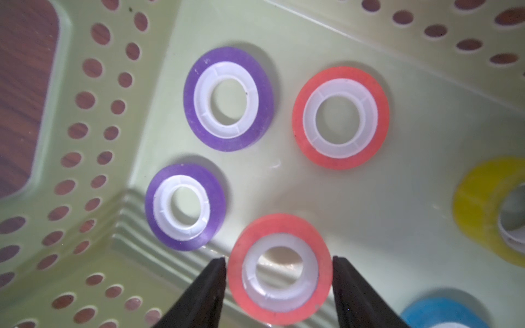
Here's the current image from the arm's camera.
Input: Need to align with the orange-red tape roll at (284, 224): what's my horizontal and vertical correction? Use a full sentence.
Output: The in-plane displacement between the gripper axis and the orange-red tape roll at (284, 224) amounts to 0.1 in to the right and 0.9 in up.
Input: how much further does the gripper need to advance to be level with the orange-red tape roll at (284, 224)
Use a full sentence.
Output: The orange-red tape roll at (284, 224) lies ahead of the gripper tips, along the gripper axis, by 0.3 in.
Input: Which way is the yellow roll at (477, 198) from the fingertips, left or right, and how far? Use a full sentence.
Output: The sideways correction needed to align the end effector with the yellow roll at (477, 198) is 4.1 in to the right.
Input: How do I get my jaws over to the blue roll at (437, 309)? Need all three directions. Use a full sentence.
Output: To land the fingertips on the blue roll at (437, 309), translate the gripper 3.8 in to the right, 1.4 in down and 0.1 in forward.
Input: Give me the range from the camera to the yellow roll at (477, 198). Use a full sentence.
Output: The camera is separated from the yellow roll at (477, 198) by 3.8 in.
Input: In the wrist-mounted camera's picture, how far above or below the tool's aim does the yellow roll at (477, 198) appear? Use a full sentence.
Output: In the gripper's frame, the yellow roll at (477, 198)'s up/down displacement from the approach line is 1.2 in up.
